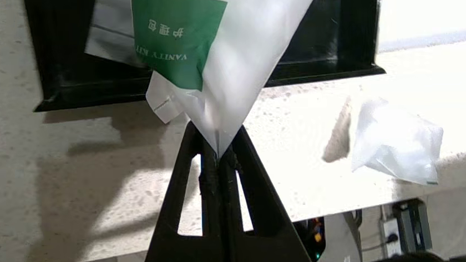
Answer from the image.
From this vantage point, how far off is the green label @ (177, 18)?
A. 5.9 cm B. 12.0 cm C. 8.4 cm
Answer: C
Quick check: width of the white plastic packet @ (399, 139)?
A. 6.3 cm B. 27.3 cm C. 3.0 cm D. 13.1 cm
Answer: A
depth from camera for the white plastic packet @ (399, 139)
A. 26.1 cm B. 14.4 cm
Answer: A
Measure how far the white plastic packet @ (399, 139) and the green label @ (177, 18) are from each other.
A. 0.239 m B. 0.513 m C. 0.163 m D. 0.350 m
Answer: A
